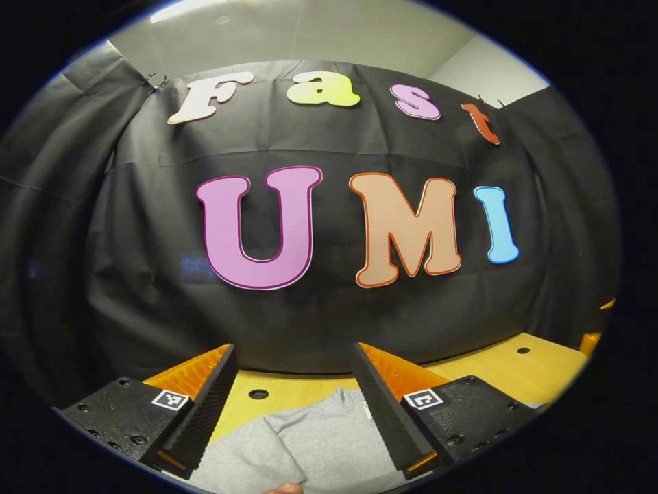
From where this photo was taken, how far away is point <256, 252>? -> 52.7 cm.
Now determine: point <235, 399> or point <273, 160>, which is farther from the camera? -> Point <273, 160>.
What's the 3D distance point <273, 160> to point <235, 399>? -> 72.2 cm.
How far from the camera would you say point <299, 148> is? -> 55.1 cm.
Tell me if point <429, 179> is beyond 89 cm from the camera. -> No.
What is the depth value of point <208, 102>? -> 54.3 cm.
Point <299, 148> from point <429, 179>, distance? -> 38.8 cm.
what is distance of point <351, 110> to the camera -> 59.2 cm.
